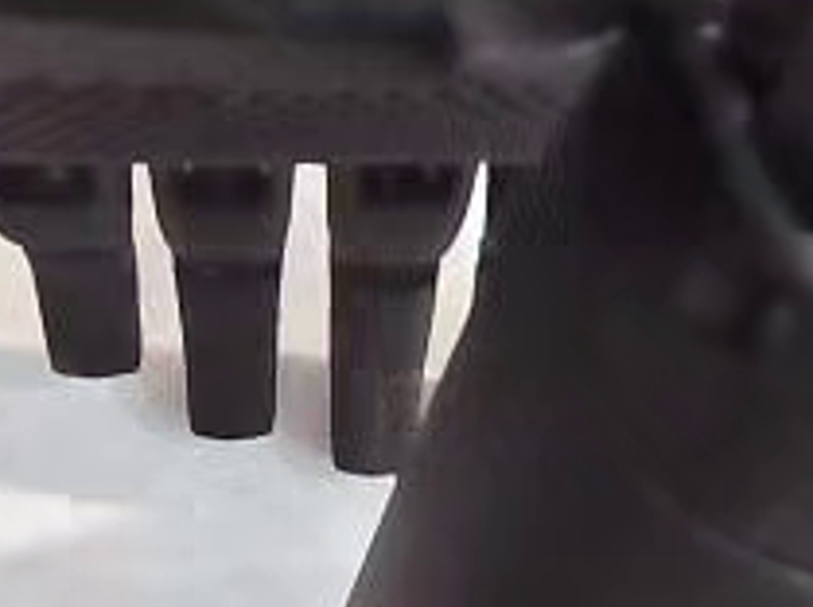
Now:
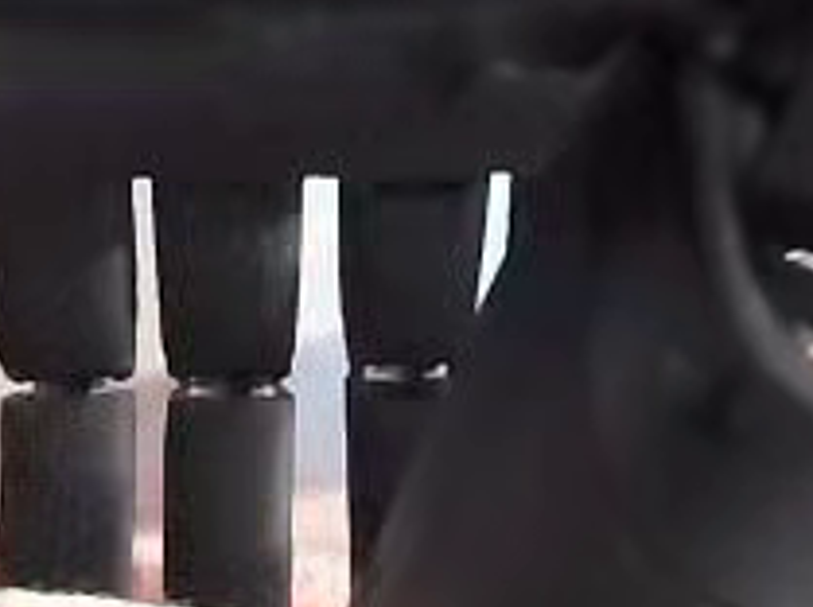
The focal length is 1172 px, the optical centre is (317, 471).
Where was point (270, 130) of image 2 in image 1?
on the gripper
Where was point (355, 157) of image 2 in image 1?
on the gripper
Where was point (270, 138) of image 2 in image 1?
on the gripper
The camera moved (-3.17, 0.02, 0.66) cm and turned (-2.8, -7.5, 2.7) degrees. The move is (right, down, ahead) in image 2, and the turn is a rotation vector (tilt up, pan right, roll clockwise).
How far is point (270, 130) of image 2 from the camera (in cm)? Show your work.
Match in image 1: it moves with the camera, so can't triangulate
Estimated depth ≈ 7.0 cm
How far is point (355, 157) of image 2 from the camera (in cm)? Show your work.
Match in image 1: it moves with the camera, so can't triangulate
Estimated depth ≈ 7.7 cm
